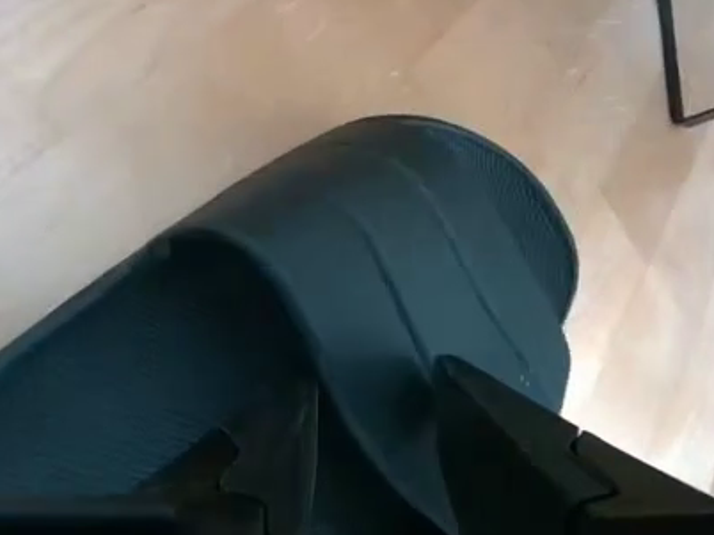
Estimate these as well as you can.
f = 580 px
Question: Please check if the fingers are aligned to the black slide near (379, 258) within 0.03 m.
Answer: yes

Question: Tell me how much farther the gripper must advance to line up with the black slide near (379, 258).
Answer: Around 2.1 cm to go.

